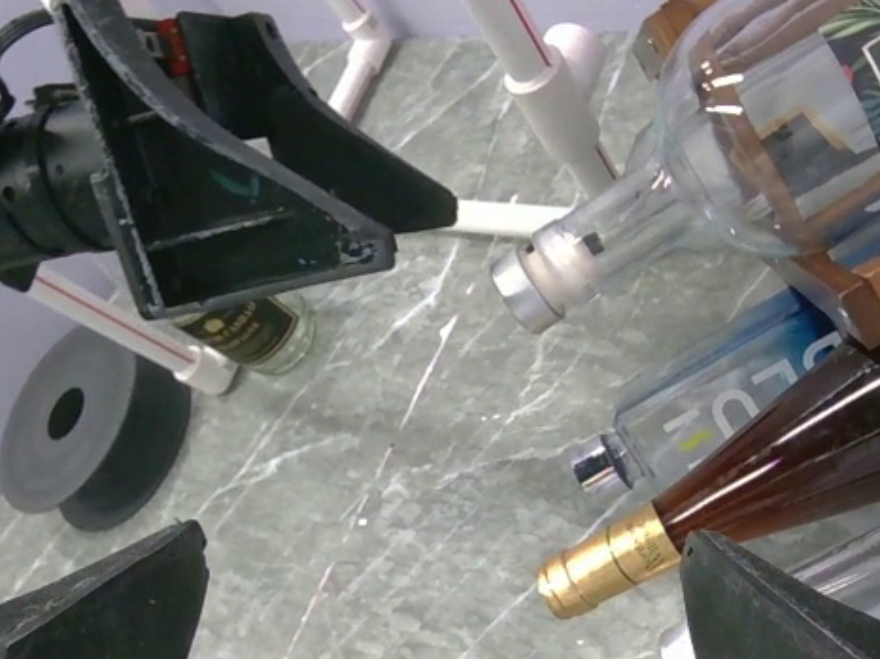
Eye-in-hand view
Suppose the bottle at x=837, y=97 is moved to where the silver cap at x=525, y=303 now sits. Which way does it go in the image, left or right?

left

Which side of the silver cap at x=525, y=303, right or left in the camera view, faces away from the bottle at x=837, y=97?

left

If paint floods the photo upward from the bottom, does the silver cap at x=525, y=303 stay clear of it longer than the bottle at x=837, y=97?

no

